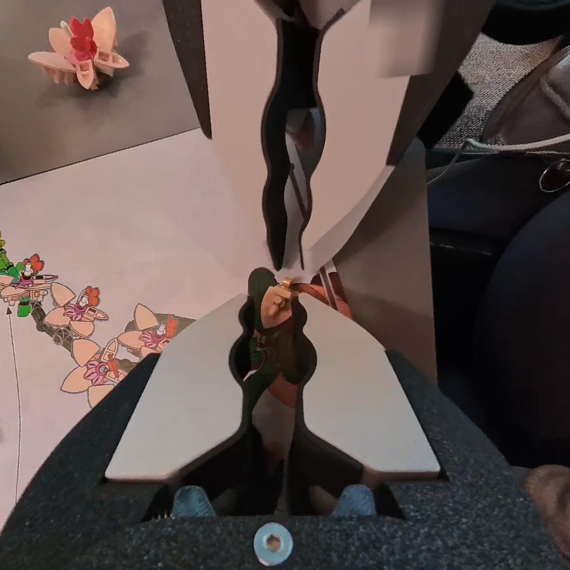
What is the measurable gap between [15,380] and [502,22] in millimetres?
381

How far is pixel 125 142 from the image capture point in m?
0.177

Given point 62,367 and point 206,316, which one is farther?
point 62,367

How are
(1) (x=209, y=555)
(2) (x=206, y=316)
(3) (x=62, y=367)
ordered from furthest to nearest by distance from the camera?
(3) (x=62, y=367)
(2) (x=206, y=316)
(1) (x=209, y=555)

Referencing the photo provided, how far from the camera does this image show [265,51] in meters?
0.105

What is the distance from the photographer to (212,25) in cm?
10.7

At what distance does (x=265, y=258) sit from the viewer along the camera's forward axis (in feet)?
0.519

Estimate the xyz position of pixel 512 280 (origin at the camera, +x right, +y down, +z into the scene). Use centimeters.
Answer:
(15.4, -0.1, 22.8)

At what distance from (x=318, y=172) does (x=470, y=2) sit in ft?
0.171

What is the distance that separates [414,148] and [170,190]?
0.409 feet

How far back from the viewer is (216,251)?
159 millimetres

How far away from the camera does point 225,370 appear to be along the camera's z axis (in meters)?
0.086

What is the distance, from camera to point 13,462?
130mm

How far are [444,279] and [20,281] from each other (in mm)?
278

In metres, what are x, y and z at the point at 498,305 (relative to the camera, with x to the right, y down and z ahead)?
(0.147, 0.016, 0.229)

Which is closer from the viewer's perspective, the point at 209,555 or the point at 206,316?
the point at 209,555

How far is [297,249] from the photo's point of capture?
0.519ft

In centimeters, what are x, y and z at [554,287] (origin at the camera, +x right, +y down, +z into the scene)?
(16.4, 0.4, 20.6)

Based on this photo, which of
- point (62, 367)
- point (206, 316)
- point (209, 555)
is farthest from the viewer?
point (62, 367)

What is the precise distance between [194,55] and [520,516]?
14.6 centimetres

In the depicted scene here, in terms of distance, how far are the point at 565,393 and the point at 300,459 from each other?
0.643 ft

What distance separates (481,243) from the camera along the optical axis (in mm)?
266
